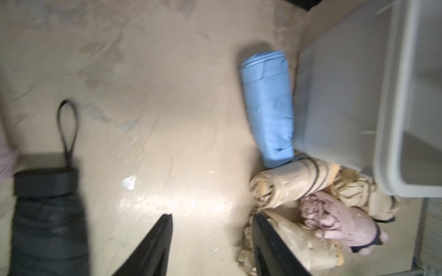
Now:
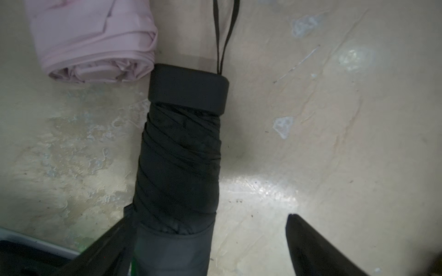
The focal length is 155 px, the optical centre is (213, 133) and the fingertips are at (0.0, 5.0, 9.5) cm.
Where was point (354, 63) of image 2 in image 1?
[161, 139]
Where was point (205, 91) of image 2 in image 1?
[56, 183]
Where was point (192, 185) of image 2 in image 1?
[54, 243]
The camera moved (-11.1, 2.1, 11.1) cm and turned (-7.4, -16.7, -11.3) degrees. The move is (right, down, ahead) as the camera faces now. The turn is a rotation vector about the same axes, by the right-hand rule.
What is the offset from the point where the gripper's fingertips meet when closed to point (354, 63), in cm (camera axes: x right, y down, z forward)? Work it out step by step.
Same point in image 1: (161, 139)
Lens distortion: small
Corrected for the turn = (161, 139) rotated by (7.4, 16.7, 11.3) degrees = (209, 114)
Shift in x = 209 − 354 = -145 px
Pixels from centre = 209 − 213 = -4 px
Depth = (focal length × move right − pixels from centre × move ahead) / shift = (155 × (-11.1) − (-4) × 11.1) / (-145) = (-1720.5 − (-44.4)) / (-145) = -1676.1 / (-145) = 11.6 cm
Right of the camera ≈ 10.6 cm
Down from the camera ≈ -5.0 cm
From the fingertips = (right, down, depth) − fingertips = (10.6, -5.0, 11.6) − (0.0, 5.0, 9.5) = (10.6, -10.0, 2.1) cm
Is that point where the fingertips would close? no
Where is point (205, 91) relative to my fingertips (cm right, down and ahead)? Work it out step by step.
Same point in image 1: (56, 183)
Lens distortion: small
Corrected for the turn = (56, 183) rotated by (7.4, 16.7, 11.3) degrees = (127, 133)
Shift in x = 127 − 205 = -78 px
Pixels from centre = 127 − 213 = -86 px
Depth = (focal length × move right − pixels from centre × move ahead) / shift = (155 × (-11.1) − (-86) × 11.1) / (-78) = (-1720.5 − (-954.6)) / (-78) = -765.9 / (-78) = 9.8 cm
Right of the camera ≈ -0.5 cm
Down from the camera ≈ -2.5 cm
From the fingertips = (right, down, depth) − fingertips = (-0.5, -2.5, 9.8) − (0.0, 5.0, 9.5) = (-0.5, -7.5, 0.3) cm
Is that point where the fingertips would close? no
